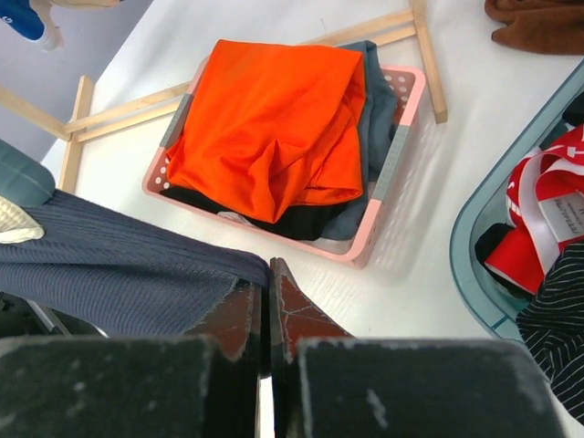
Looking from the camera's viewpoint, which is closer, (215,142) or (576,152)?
(576,152)

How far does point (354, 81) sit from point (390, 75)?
0.043 metres

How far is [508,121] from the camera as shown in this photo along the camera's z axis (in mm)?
431

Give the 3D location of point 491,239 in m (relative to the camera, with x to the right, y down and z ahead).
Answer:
(0.168, 0.017, 0.341)

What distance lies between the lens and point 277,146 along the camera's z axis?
411 millimetres

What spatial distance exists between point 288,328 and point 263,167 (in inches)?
13.22

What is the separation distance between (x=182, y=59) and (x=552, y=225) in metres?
0.599

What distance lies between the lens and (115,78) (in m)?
0.722

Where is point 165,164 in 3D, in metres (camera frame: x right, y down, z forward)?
(-0.163, -0.070, 0.501)

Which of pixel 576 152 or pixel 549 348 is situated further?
pixel 576 152

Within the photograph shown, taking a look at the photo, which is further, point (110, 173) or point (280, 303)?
point (110, 173)

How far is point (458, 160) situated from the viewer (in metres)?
0.437

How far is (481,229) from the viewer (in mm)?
337

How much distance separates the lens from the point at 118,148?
2.137 ft

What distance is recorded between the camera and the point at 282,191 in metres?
0.406

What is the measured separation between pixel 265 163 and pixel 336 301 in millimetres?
167

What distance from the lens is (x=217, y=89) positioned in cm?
48.3
